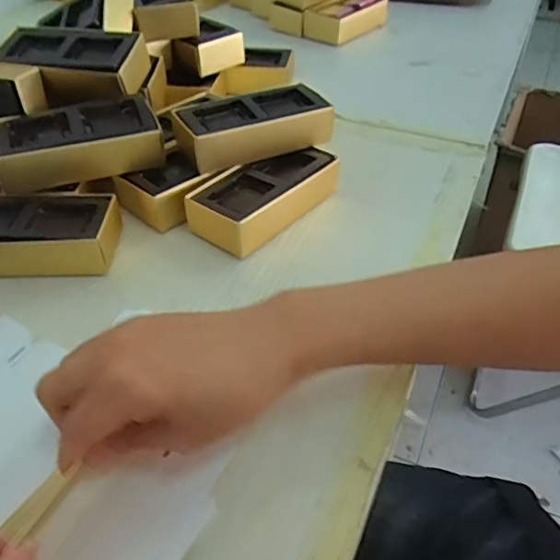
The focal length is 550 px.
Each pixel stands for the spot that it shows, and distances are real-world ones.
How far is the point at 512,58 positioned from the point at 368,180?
0.361 meters

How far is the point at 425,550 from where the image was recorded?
1.332 ft

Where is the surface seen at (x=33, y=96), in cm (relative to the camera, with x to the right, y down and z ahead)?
(-18.8, -14.0, 42.6)

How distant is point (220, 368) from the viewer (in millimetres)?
231

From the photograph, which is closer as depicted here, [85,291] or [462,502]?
[85,291]

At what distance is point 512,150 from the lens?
1.143 metres

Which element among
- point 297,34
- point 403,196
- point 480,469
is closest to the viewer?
point 403,196

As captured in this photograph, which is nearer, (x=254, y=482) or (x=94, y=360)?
(x=94, y=360)

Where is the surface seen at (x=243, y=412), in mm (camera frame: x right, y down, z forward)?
(-15, 56, 234)

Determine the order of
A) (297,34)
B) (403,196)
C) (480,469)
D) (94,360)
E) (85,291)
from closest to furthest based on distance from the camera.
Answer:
(94,360), (85,291), (403,196), (297,34), (480,469)

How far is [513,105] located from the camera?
1317 millimetres

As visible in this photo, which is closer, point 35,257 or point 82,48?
point 35,257

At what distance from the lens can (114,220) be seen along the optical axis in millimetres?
403

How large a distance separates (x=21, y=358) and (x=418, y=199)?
0.315 meters

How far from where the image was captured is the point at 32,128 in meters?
0.410

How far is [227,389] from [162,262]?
0.184 meters

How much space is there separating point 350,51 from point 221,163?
35.7 centimetres

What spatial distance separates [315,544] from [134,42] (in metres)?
0.388

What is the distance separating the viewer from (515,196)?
1.215 meters

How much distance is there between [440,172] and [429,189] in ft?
0.089

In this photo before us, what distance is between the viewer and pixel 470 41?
71.8 centimetres

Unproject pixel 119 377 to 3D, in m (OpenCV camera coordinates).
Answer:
(-0.065, 0.039, 0.225)

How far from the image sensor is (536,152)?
42.04 inches
